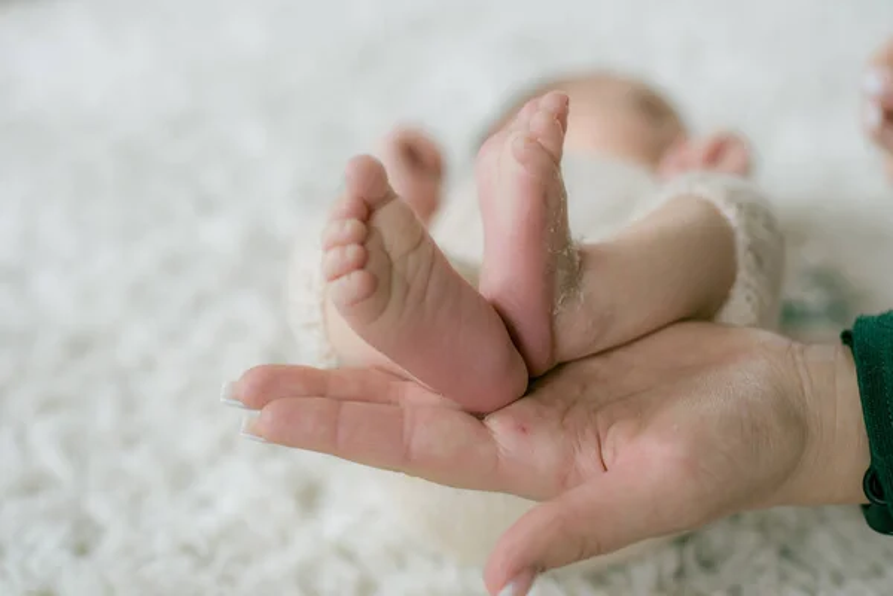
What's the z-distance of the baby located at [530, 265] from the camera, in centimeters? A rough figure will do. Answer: 47 cm from the camera.
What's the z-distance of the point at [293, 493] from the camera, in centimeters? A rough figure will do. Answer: 58 cm from the camera.
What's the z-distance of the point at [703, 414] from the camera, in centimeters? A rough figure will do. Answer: 46 cm from the camera.
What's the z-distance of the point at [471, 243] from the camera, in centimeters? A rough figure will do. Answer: 60 cm from the camera.
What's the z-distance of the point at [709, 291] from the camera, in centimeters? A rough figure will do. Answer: 53 cm from the camera.
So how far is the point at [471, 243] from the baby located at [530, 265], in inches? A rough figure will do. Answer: Somewhere around 5 in.
